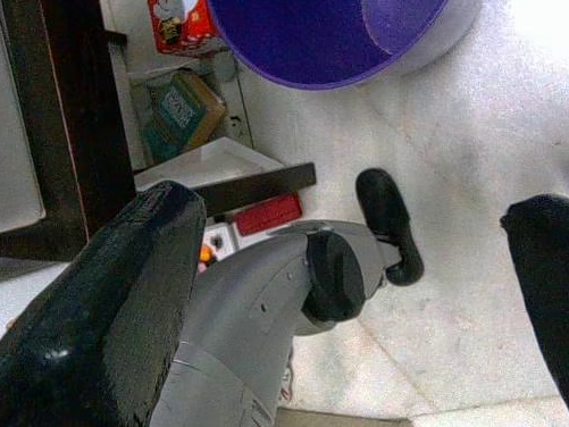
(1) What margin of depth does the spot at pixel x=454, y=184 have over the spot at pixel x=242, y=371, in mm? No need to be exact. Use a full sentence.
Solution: From the camera, the spot at pixel x=454, y=184 is more distant than the spot at pixel x=242, y=371 by 380 millimeters.
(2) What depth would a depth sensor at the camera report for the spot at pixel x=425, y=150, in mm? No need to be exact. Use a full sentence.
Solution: The camera is separated from the spot at pixel x=425, y=150 by 644 millimeters.
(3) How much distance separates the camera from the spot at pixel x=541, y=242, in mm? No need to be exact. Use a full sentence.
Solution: Along the camera's viewing axis, the spot at pixel x=541, y=242 is 86 millimeters out.
